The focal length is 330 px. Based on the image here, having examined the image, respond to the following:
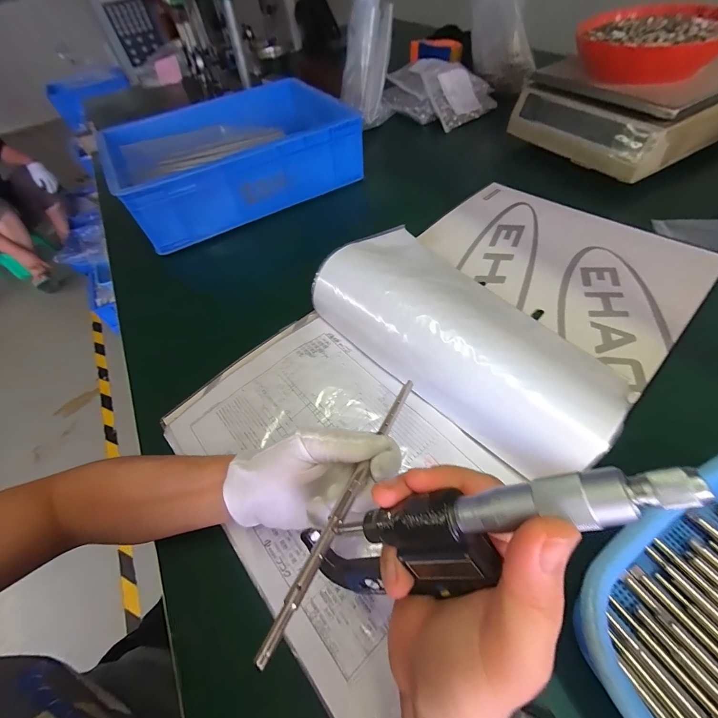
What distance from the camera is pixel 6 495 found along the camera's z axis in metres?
0.254

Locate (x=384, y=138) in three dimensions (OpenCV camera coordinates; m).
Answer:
(0.057, -0.498, 0.740)

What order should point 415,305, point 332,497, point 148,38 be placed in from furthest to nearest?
point 148,38 → point 415,305 → point 332,497

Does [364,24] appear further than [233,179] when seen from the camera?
Yes

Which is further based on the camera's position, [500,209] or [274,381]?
[500,209]

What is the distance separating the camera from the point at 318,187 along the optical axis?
58.9 centimetres

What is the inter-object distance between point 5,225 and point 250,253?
1292 mm

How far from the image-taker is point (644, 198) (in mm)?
541

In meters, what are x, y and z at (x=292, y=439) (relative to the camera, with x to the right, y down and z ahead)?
(-0.047, 0.056, 0.227)

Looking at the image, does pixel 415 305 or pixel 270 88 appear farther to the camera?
pixel 270 88

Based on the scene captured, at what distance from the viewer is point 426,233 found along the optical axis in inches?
19.81

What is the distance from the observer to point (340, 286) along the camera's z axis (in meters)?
0.369

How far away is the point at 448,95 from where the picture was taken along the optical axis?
0.693 m

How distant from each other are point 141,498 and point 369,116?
797 mm

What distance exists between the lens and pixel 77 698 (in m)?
0.197

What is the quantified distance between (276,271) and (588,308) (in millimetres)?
521

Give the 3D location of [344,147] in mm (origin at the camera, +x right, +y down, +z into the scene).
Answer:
(-25, -360, 556)

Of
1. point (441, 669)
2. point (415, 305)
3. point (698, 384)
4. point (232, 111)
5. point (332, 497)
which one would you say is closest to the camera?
point (441, 669)

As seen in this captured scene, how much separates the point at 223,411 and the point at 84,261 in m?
1.546

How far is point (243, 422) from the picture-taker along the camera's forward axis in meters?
0.335

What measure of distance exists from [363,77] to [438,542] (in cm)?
84.4

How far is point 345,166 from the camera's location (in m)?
0.579

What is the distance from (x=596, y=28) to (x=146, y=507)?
2.754 ft
